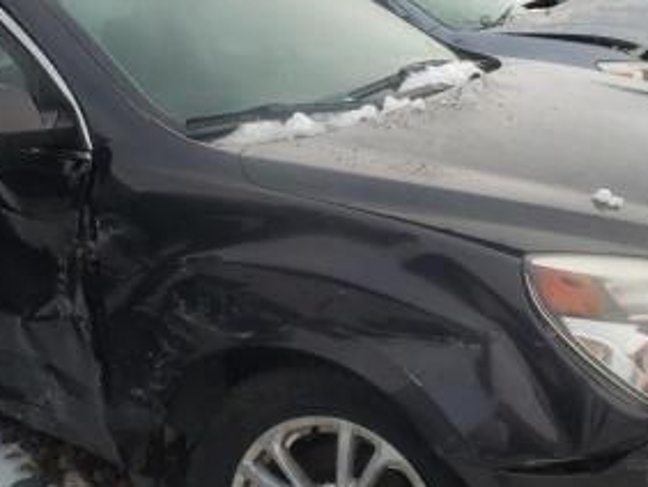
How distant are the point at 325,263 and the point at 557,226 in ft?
1.47

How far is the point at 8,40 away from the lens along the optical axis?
91.4 inches

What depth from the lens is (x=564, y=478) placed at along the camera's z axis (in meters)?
1.57

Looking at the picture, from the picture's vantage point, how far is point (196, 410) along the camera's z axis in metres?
2.07

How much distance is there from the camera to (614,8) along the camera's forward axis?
730cm

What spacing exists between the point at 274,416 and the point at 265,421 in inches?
1.2

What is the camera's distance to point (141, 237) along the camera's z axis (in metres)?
2.04

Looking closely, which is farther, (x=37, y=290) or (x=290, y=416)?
(x=37, y=290)

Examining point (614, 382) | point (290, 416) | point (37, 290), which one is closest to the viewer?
point (614, 382)

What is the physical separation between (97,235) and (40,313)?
37 cm

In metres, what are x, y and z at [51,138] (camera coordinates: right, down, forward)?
(-0.67, -0.26, 2.14)

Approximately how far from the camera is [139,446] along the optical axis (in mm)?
2205

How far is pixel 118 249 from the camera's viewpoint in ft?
6.84

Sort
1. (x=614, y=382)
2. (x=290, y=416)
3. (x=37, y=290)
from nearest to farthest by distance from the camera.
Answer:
(x=614, y=382)
(x=290, y=416)
(x=37, y=290)

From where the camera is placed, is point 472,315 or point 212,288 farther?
point 212,288

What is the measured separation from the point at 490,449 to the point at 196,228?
0.79 meters

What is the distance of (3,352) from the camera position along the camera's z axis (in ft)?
8.20

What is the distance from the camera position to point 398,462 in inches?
69.5

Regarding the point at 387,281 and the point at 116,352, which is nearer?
the point at 387,281

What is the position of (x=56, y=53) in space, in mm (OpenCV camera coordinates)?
(-687, -483, 2223)

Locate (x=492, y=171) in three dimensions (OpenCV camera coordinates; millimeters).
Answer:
(356, -152, 1916)

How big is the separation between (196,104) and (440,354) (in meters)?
0.98

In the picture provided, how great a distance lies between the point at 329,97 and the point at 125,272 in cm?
77
